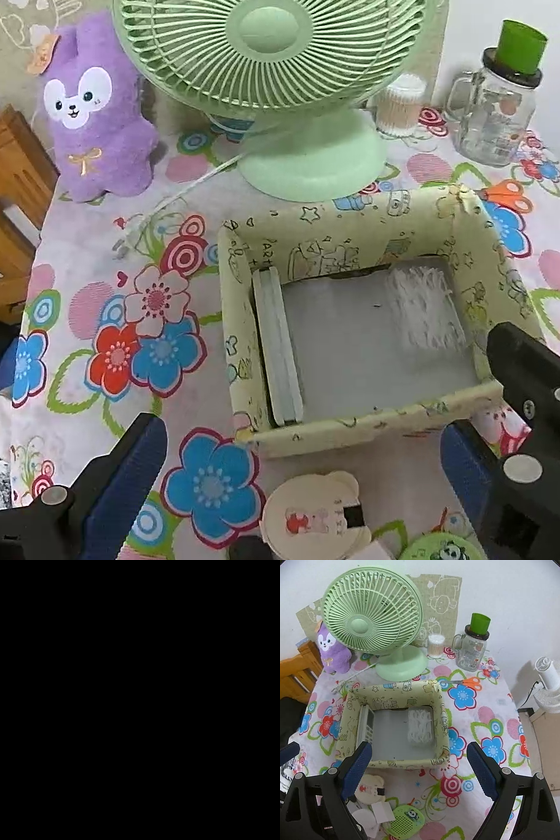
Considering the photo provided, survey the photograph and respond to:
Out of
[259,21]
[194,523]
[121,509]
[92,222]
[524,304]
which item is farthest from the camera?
[92,222]

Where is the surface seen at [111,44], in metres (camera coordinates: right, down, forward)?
(-0.179, -0.253, 0.313)

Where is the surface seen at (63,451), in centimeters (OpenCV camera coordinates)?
(-20.0, 15.0, 27.5)

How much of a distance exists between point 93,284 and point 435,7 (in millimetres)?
392

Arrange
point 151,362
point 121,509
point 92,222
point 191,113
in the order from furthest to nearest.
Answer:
point 191,113 > point 92,222 > point 151,362 > point 121,509

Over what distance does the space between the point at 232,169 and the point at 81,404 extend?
11.86 inches

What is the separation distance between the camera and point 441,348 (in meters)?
0.274

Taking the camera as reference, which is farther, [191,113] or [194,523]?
[191,113]

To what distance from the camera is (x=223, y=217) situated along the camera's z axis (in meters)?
0.391

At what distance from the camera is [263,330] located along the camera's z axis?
0.266 metres

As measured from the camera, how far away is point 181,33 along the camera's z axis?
7.77 inches

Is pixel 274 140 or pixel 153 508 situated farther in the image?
pixel 274 140

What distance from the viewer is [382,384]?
27.8 centimetres

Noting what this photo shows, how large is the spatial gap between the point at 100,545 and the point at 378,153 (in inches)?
17.05

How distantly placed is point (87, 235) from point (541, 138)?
634 millimetres

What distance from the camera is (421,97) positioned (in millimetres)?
392

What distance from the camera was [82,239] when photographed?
39.9 cm

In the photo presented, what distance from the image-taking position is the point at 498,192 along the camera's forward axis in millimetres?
384

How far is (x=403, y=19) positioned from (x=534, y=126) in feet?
1.662

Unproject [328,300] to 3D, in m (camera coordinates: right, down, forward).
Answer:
(0.041, 0.017, 0.320)

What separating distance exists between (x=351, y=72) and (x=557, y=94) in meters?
0.508

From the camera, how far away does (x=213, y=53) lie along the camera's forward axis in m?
0.211
